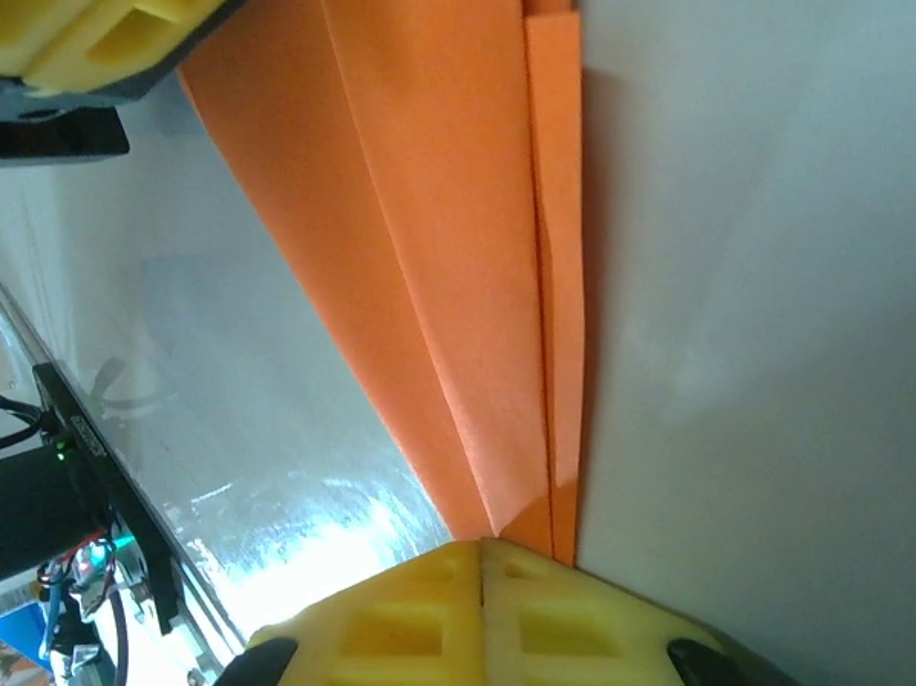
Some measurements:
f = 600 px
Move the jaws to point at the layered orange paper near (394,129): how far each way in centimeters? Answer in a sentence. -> Relative to where the gripper currently aims, the layered orange paper lies 1.1 cm to the left and 6.4 cm up.
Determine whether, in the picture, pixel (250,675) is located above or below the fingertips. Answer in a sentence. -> In the picture, pixel (250,675) is below the fingertips.
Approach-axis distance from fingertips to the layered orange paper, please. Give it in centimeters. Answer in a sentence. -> Moving straight along its axis, the tool tip reaches the level of the layered orange paper after 0.9 cm.
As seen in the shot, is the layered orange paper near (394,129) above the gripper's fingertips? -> Yes.
